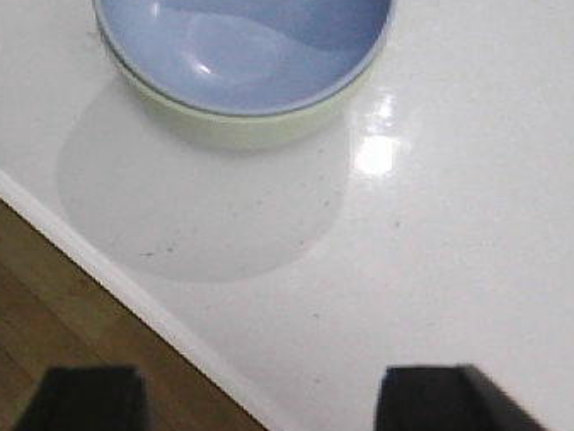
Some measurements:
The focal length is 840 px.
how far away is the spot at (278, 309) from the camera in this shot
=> approx. 370 mm
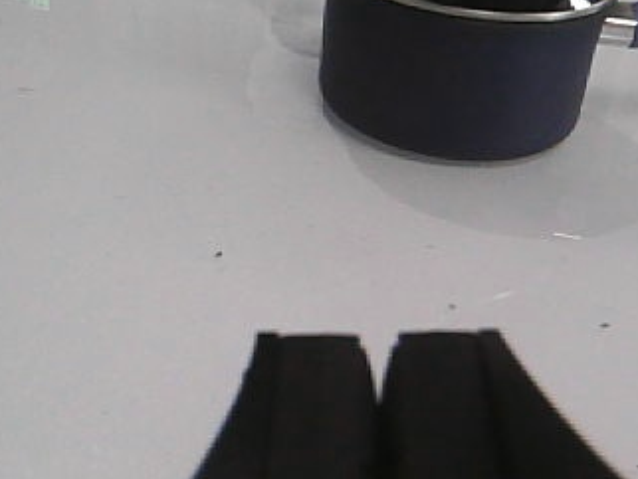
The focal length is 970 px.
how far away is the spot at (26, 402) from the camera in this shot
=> approx. 360 mm
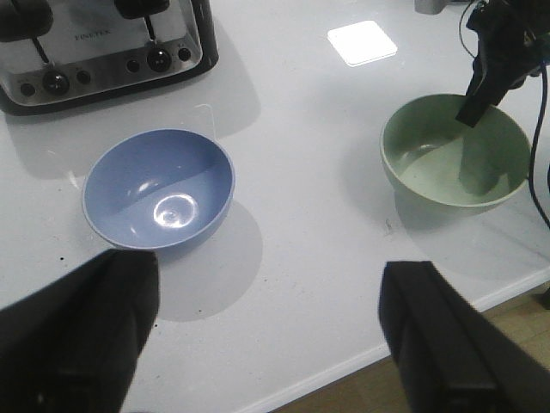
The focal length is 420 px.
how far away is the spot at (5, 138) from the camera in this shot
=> approx. 492 mm
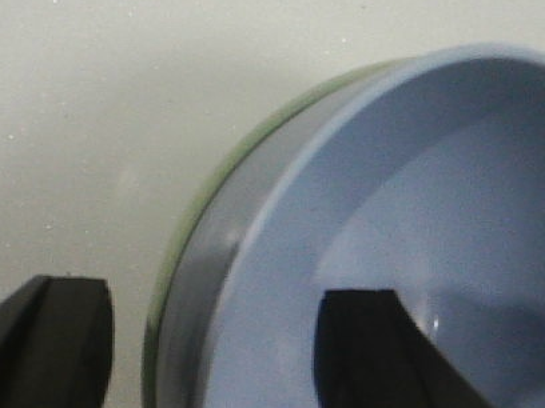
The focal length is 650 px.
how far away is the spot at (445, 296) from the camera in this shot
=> approx. 195 mm
